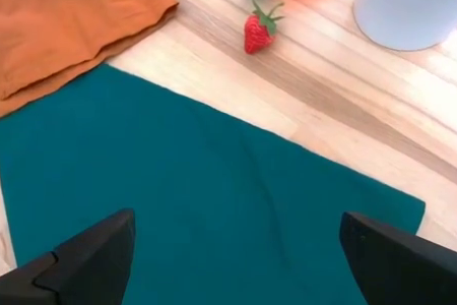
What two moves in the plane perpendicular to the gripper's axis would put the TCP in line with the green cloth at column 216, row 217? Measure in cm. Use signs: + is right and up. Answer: (0.1, -8.7)
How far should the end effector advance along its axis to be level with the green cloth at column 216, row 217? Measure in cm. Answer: 16.2
